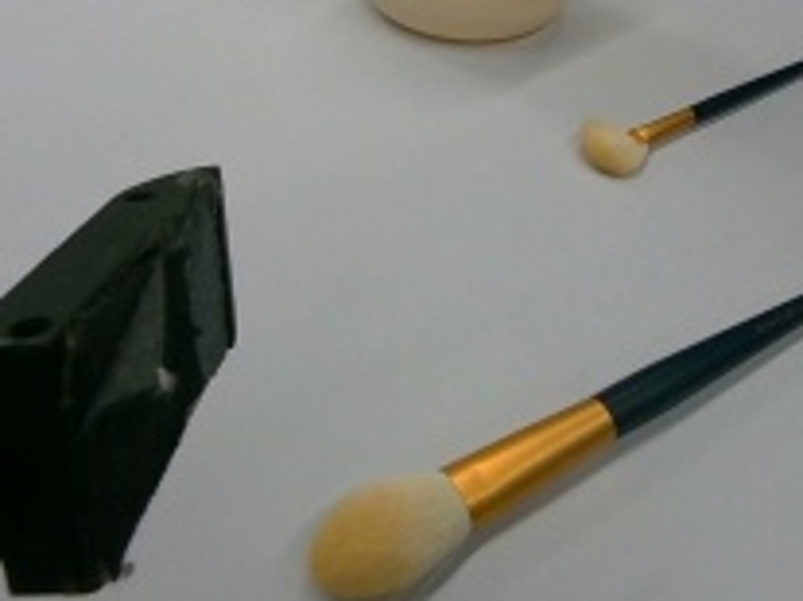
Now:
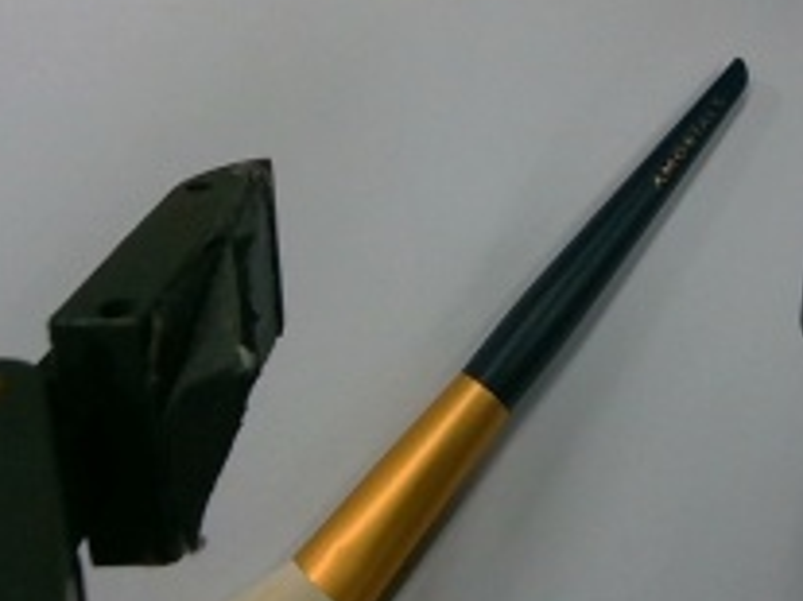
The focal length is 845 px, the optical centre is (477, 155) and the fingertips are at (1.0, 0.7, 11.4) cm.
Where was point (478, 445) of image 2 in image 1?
[590, 450]
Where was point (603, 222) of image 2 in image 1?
[713, 342]
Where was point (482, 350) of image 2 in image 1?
[608, 389]
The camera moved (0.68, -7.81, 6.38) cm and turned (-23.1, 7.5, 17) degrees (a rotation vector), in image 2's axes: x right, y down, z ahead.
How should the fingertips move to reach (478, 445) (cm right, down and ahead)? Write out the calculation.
Same point in image 1: (590, 450)
Lens distortion: small
Without the rotation = (590, 450) rotated by (23.1, -7.5, -17) degrees = (503, 74)
Disparity in y = 74 - 445 = -371 px
Pixels from centre = 74 - 155 = -81 px
Depth = (focal length * move down - pixels from centre * move ahead) / disparity = (845 * (-7.81) - (-81) * 6.38) / (-371) = (-6599.45 - (-516.78)) / (-371) = -6082.67 / (-371) = 16.4 cm
Right of the camera = (x - centre x) * depth / focal length = (478 - 477) * 16.4 / 845 = 0.0 cm
Down from the camera = (y - centre y) * depth / focal length = (445 - 155) * 16.4 / 845 = 5.6 cm
From the fingertips = (right, down, depth) - fingertips = (0.0, 5.6, 16.4) - (1.0, 0.7, 11.4) = (-1.0, 4.9, 5.0) cm
Would closing now pinch that exact spot? no
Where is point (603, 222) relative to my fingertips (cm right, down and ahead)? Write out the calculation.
Same point in image 1: (713, 342)
Lens distortion: small
Without the rotation = (713, 342) rotated by (23.1, -7.5, -17) degrees = (592, -59)
Disparity in y = -59 - 222 = -281 px
Pixels from centre = -59 - 155 = -214 px
Depth = (focal length * move down - pixels from centre * move ahead) / disparity = (845 * (-7.81) - (-214) * 6.38) / (-281) = (-6599.45 - (-1365.32)) / (-281) = -5234.13 / (-281) = 18.6 cm
Right of the camera = (x - centre x) * depth / focal length = (603 - 477) * 18.6 / 845 = 2.8 cm
Down from the camera = (y - centre y) * depth / focal length = (222 - 155) * 18.6 / 845 = 1.5 cm
From the fingertips = (right, down, depth) - fingertips = (2.8, 1.5, 18.6) - (1.0, 0.7, 11.4) = (1.8, 0.8, 7.2) cm
Would closing now pinch that exact spot? no
